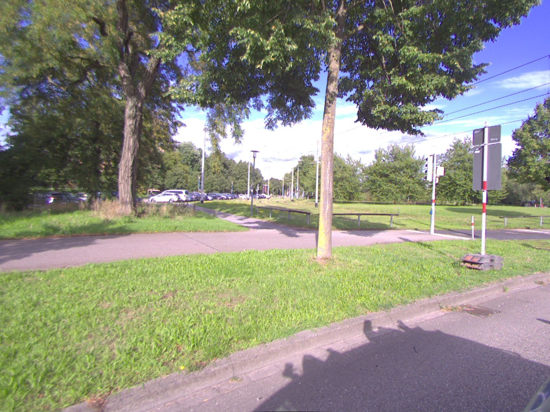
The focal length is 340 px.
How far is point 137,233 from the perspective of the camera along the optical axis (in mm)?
10837

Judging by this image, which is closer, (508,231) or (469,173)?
(508,231)

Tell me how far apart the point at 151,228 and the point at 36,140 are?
41.2ft

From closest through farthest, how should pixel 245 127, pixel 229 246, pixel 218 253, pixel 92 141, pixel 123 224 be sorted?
pixel 218 253 < pixel 229 246 < pixel 123 224 < pixel 245 127 < pixel 92 141

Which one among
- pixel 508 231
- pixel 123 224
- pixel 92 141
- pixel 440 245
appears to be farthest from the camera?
pixel 92 141

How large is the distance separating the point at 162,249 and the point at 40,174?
45.5 ft

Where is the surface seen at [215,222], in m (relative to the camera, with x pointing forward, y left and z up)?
(13.65, 2.36, -0.64)

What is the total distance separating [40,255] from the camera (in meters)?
7.34

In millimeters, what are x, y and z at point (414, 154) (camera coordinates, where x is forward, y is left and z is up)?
(52507, -21993, 7846)

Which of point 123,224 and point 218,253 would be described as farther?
point 123,224

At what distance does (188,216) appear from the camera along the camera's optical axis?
49.5 feet

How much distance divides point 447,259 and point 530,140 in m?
19.5

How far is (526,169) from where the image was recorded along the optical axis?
2244 cm

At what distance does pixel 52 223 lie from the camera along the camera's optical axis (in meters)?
10.4

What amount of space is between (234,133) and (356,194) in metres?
48.1

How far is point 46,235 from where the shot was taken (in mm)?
9645

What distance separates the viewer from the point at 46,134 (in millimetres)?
18972

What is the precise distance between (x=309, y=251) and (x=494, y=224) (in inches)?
689

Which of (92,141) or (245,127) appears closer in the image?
(245,127)

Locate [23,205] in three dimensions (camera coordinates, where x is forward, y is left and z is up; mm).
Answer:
(18118, 12832, 45)

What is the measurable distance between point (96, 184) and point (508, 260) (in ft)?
66.6

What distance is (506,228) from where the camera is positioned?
18.7 m

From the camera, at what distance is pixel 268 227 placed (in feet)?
46.7
